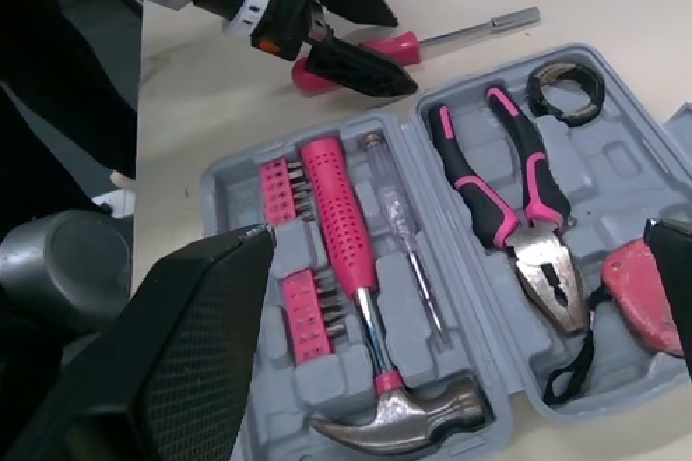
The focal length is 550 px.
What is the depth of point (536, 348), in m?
0.233
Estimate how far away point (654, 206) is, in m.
0.267
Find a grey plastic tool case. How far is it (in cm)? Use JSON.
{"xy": [626, 171], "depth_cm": 28.5}
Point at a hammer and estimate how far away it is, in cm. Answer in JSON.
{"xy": [407, 423], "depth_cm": 22.3}
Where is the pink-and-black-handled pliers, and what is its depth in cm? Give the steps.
Position in the image: (543, 261)
Edges: (476, 232), (563, 194)
Apparent span = √((563 − 476)² + (232 − 194)²) = 95 px
Actual span ≈ 4.7 cm
Distance = focal length × actual span ÷ apparent span = 550 × 4.7 ÷ 95 = 27.2 cm
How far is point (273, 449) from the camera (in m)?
0.242
